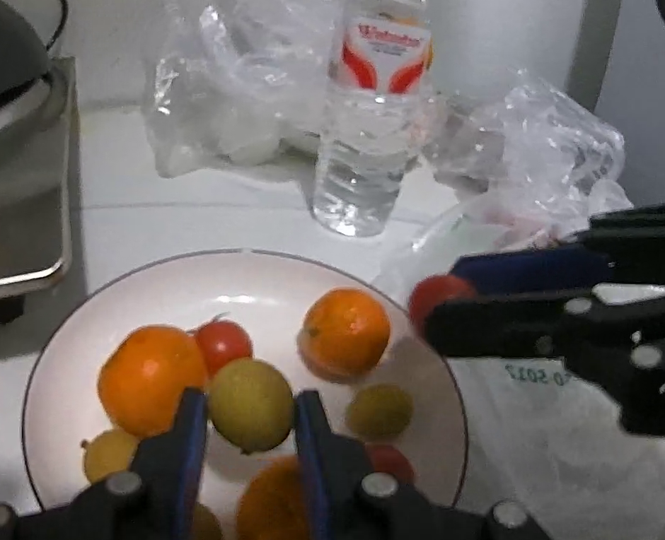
Need depth of the small yellow-green fruit at (380, 412) from the camera. Answer: The depth is 170 mm.
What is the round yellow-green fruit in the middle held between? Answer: The two dark gripper fingers
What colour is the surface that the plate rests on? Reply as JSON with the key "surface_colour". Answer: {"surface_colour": "white"}
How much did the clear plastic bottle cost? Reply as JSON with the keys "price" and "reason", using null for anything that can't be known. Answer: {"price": null, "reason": "The photo can't show what the bottle cost."}
